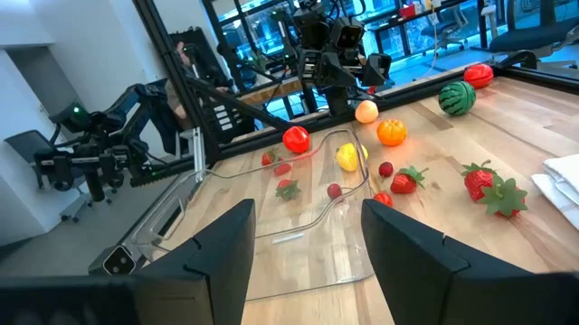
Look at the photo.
left/right shift for the strawberry at <409, 177>:
15.1 cm right
fingertip plane to the strawberry at <409, 177>:
26.0 cm
